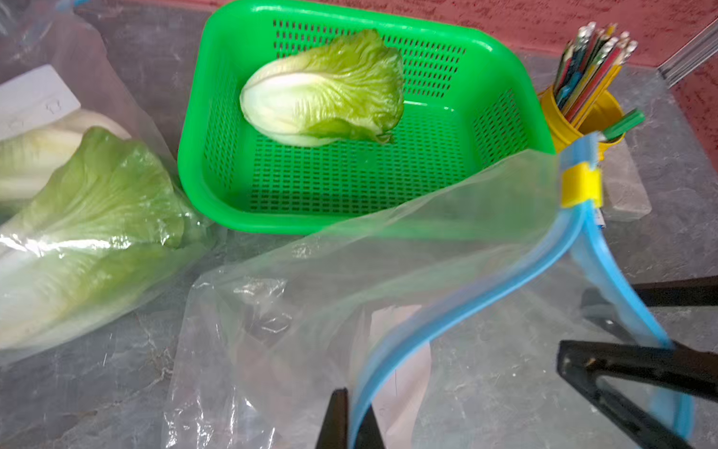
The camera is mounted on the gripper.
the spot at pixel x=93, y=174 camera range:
0.233 m
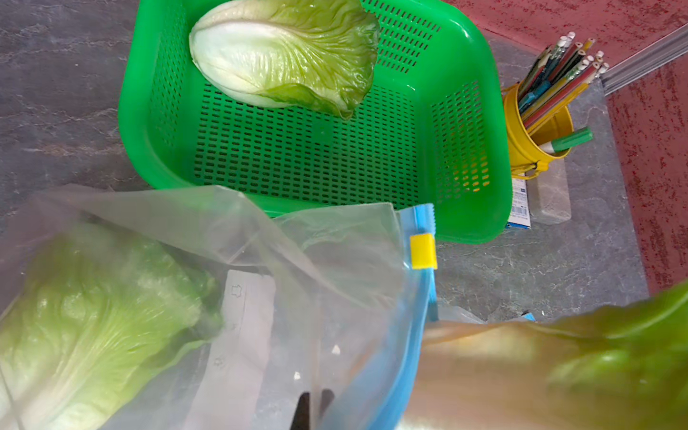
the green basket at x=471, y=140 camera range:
0.404 m
